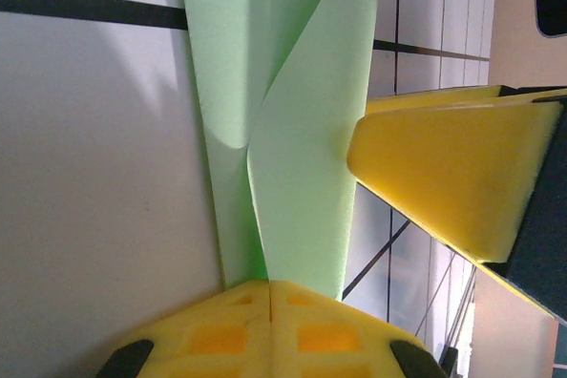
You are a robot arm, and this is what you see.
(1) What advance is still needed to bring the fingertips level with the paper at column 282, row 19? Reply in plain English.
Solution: Ignoring sideways offset, the paper at column 282, row 19 is ahead of the fingertips along the gripper's axis by 1.5 inches.
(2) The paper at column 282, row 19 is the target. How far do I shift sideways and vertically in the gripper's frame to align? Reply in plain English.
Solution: In gripper coordinates, pointing the fingers straight at the paper at column 282, row 19 calls for a shift of 0.2 inches to the right and 2.4 inches up.
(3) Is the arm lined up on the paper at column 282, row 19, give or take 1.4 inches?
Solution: no
